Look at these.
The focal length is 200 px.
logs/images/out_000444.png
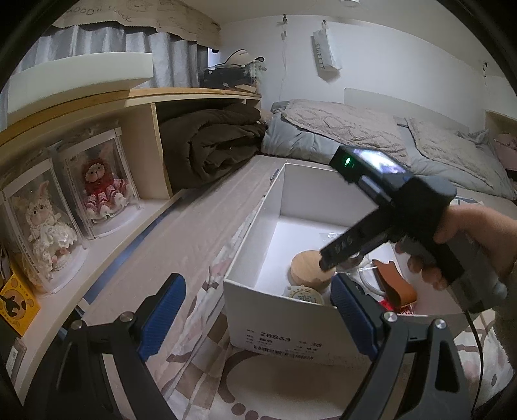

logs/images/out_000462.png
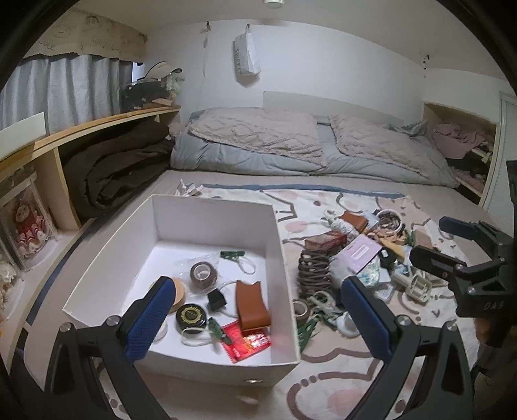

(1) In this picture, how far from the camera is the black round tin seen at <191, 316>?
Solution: The camera is 26.9 cm from the black round tin seen at <191, 316>.
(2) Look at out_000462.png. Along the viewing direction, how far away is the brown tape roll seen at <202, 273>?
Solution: Looks like 33.5 cm.
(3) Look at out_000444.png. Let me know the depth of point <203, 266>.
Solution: That's 31.6 cm.
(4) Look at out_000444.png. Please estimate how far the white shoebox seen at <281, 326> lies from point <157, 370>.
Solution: Close to 14.1 cm.
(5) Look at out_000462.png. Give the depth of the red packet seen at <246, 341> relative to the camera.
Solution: Somewhere near 25.9 cm.
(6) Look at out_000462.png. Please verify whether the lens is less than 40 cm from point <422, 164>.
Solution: No
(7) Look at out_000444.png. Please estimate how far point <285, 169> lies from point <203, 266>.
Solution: It's about 24.0 cm.
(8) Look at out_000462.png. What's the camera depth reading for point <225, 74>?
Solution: The camera is 102.9 cm from point <225, 74>.
